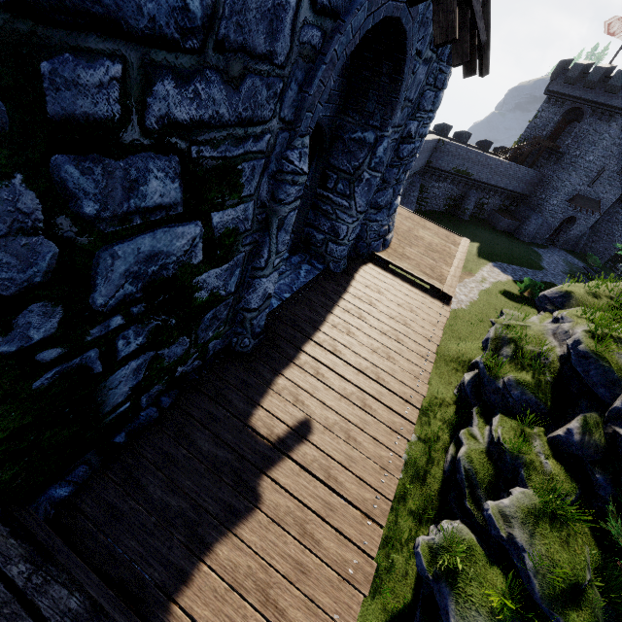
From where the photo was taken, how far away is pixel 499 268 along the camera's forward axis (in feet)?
89.6

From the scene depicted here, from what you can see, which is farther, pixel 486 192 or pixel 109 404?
pixel 486 192

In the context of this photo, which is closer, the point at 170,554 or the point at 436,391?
the point at 170,554

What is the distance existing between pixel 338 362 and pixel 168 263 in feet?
10.7

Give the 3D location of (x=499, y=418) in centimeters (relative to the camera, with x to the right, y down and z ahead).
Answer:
(605, 346, 1001)

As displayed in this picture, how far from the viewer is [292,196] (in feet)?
11.1

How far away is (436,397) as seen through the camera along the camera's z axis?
13.0 meters

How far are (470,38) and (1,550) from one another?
305 inches

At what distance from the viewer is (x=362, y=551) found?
325cm

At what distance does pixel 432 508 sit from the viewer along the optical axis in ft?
31.3

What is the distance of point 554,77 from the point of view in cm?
3594

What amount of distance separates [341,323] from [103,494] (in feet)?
13.8

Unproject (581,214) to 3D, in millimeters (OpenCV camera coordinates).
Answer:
(33616, -12010, 38625)

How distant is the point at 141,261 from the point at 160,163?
727 mm

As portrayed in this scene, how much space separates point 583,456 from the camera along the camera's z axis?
27.7 feet

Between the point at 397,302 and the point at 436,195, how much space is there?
111ft

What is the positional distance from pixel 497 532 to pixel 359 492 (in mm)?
6235

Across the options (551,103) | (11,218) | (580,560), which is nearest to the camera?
(11,218)

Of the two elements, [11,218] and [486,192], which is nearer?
[11,218]

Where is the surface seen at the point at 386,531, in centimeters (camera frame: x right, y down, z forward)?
(216, 633, 894)

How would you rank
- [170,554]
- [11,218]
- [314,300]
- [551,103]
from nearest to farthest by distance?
[11,218] < [170,554] < [314,300] < [551,103]

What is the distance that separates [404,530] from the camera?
9.08 m

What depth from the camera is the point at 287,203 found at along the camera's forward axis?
3.43 metres
